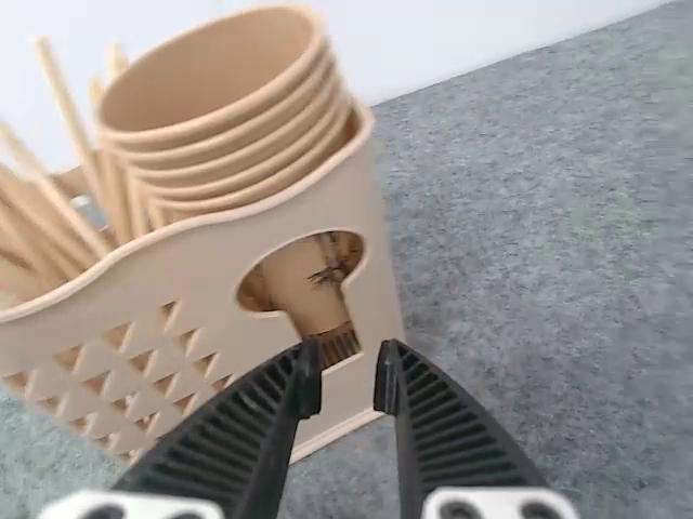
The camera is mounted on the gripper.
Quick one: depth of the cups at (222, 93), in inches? I'd estimate 7.4 inches.
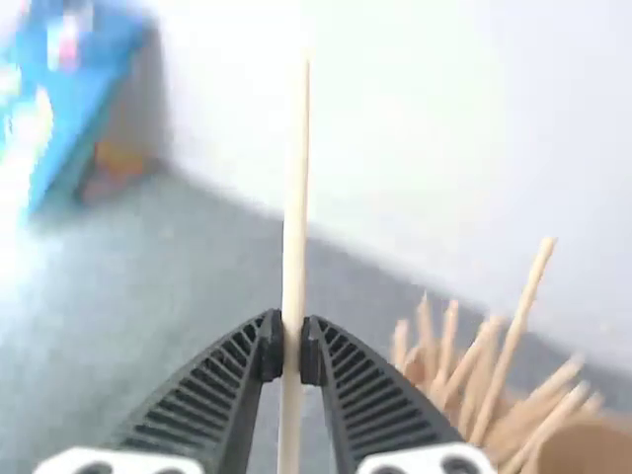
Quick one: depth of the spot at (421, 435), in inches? I'd estimate 3.2 inches.
